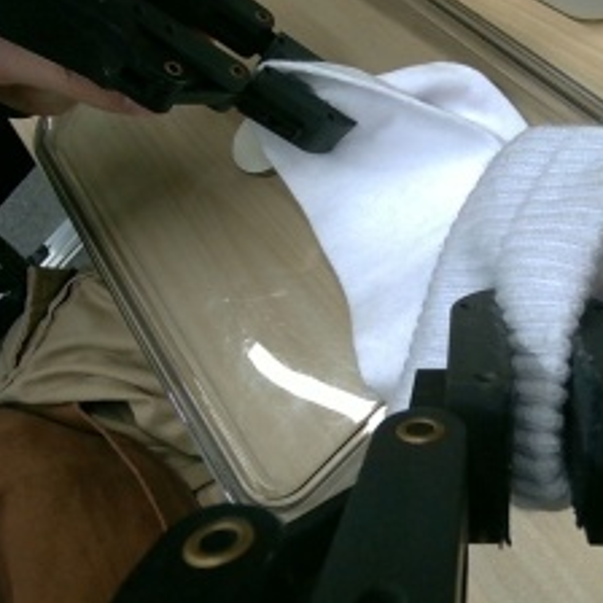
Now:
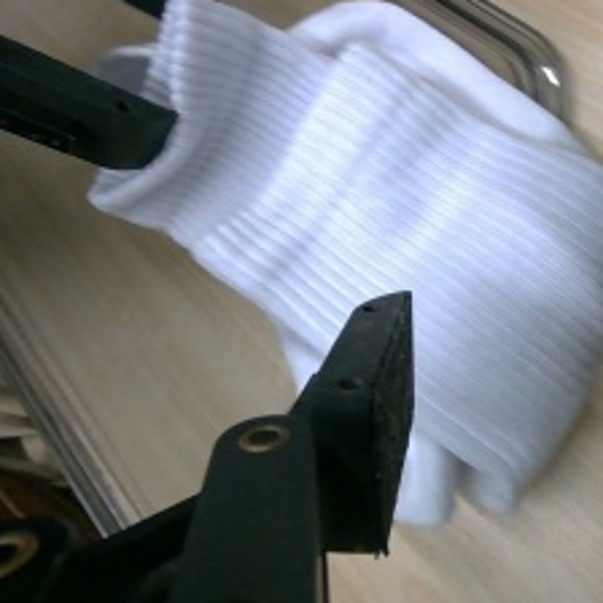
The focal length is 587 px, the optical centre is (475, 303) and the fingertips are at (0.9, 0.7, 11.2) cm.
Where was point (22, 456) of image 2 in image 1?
[130, 418]
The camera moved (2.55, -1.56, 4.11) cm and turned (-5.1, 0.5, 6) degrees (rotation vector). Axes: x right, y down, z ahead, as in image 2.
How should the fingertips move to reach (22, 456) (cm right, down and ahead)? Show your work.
In image 1: (130, 418)
Lens distortion: small
Corrected for the turn = (130, 418) rotated by (5.1, -0.5, -6) degrees = (140, 400)
Parallax in x = 140 − 22 = 118 px
Pixels from centre = 140 − 475 = -335 px
Depth = (focal length × move right − pixels from centre × move ahead) ÷ parallax = (587 × 2.55 − (-335) × 4.11) ÷ 118 = (1496.85 − (-1376.85)) ÷ 118 = 2873.7 ÷ 118 = 24.4 cm
Right of the camera ≈ -19.0 cm
Down from the camera ≈ 6.4 cm
Offset = (right, down, depth) − fingertips = (-19.0, 6.4, 24.4) − (0.9, 0.7, 11.2) = (-19.9, 5.7, 13.2) cm
Is that point where the fingertips would close? no
